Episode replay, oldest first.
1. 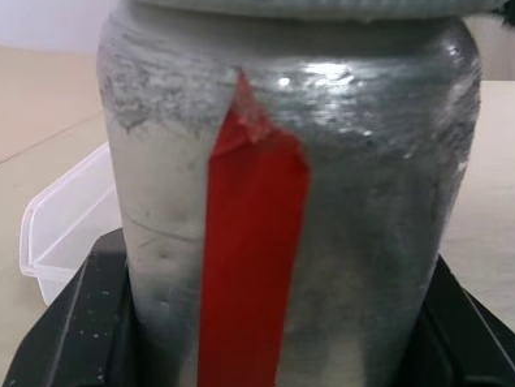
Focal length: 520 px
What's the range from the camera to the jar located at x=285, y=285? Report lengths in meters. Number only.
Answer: 0.058
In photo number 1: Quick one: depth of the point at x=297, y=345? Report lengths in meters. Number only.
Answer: 0.061
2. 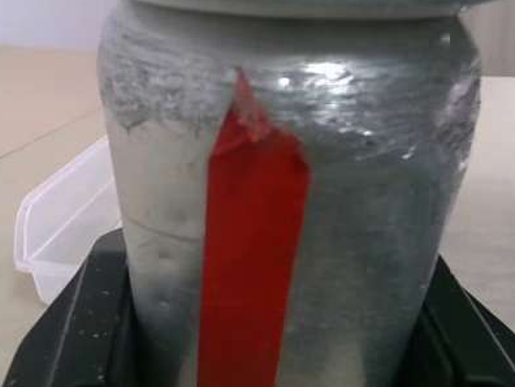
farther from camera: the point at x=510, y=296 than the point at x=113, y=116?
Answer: yes
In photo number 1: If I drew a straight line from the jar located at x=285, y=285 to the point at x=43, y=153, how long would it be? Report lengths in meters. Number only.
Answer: 0.364
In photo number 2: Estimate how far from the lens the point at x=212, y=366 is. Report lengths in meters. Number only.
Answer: 0.062
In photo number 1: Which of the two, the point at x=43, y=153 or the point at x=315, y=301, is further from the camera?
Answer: point at x=43, y=153
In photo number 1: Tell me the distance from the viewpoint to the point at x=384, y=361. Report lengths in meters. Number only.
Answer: 0.068
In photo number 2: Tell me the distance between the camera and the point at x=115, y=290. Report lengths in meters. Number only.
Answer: 0.068
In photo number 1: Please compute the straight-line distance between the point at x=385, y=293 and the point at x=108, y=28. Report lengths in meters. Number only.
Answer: 0.046
